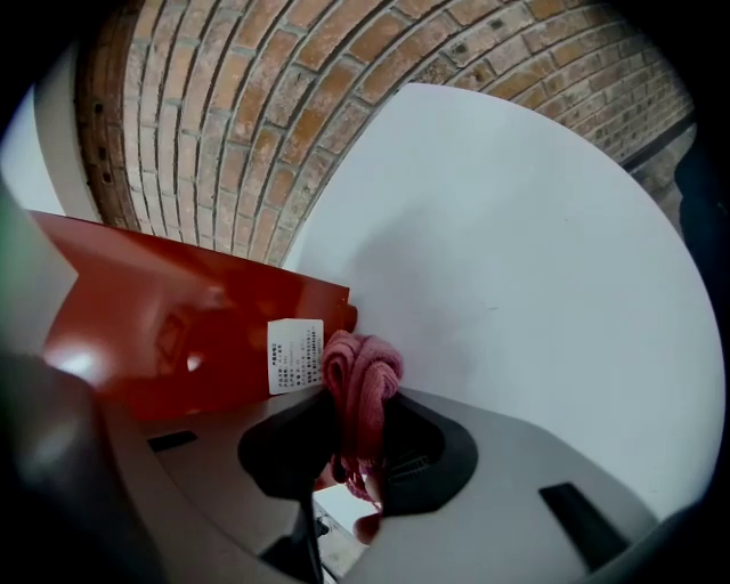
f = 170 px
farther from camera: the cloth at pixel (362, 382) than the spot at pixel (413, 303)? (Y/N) N
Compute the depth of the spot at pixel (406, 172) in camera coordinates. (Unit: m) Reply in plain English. The range from the camera to the spot at pixel (406, 172) is 0.149 m.
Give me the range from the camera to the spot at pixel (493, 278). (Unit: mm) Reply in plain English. From where the picture was taken, the spot at pixel (493, 278) is about 79 mm away.
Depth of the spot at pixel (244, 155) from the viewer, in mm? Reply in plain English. The estimated depth of the spot at pixel (244, 155) from the camera is 260 mm.
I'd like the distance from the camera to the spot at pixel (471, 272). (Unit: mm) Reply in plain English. The range from the camera to the spot at pixel (471, 272) is 90 mm.
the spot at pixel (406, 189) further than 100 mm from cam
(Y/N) Y
